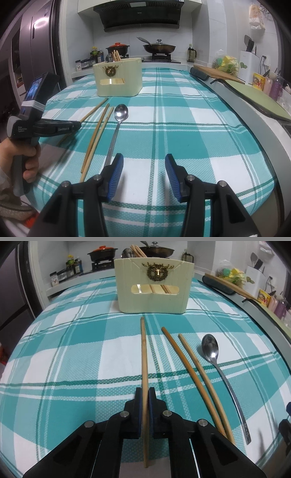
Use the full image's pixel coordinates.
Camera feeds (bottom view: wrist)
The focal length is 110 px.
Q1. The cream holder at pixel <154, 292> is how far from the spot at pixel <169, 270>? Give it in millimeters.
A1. Approximately 57 mm

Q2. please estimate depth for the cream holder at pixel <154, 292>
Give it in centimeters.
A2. Approximately 20.4 cm

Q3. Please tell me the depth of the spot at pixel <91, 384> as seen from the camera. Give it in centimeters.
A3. Approximately 13.0 cm

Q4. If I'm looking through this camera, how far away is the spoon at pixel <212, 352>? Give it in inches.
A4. Approximately 5.9 in

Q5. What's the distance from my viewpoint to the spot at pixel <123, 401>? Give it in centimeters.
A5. Approximately 11.8 cm

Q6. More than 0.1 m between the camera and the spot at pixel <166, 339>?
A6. Yep

